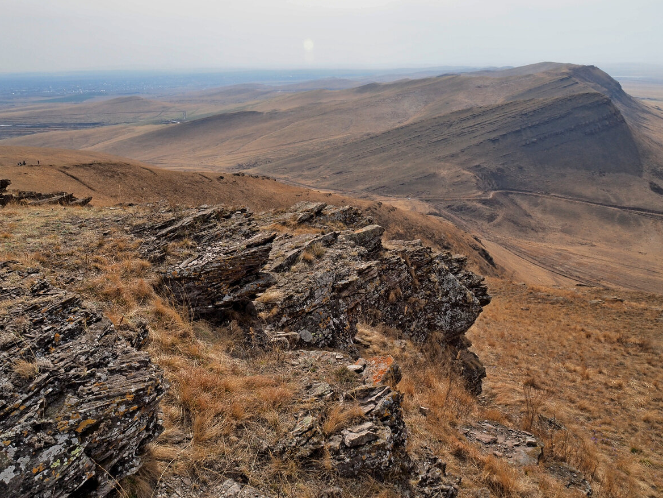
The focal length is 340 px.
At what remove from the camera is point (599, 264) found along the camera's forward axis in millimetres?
40802

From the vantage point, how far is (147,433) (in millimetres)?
3209

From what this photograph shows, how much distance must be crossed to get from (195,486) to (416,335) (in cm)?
722

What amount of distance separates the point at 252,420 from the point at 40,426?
2.08 meters

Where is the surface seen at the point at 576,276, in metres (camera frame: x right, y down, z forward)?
(27.15, 3.06, 37.54)

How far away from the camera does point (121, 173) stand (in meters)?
31.6

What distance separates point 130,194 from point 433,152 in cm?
6200

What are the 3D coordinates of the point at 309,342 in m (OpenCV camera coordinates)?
(-0.43, 1.84, 6.64)

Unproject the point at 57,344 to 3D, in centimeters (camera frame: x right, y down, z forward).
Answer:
(-281, 97, 343)

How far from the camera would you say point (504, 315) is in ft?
55.0

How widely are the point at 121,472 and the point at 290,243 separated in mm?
6429

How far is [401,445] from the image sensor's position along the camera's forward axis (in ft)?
14.5

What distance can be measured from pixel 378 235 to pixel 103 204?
48.8ft

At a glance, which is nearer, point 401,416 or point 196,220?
point 401,416

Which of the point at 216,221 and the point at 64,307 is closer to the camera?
the point at 64,307

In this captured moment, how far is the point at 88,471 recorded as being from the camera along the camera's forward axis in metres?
2.70

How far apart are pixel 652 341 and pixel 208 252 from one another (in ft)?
55.9

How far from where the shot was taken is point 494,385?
32.4 feet

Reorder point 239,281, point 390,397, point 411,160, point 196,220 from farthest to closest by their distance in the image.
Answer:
point 411,160
point 196,220
point 239,281
point 390,397

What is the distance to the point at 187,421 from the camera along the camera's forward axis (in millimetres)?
3871

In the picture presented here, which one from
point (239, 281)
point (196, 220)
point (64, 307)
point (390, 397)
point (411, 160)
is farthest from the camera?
point (411, 160)

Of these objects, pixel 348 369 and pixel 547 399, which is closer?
pixel 348 369

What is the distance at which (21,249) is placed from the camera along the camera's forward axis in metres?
6.07
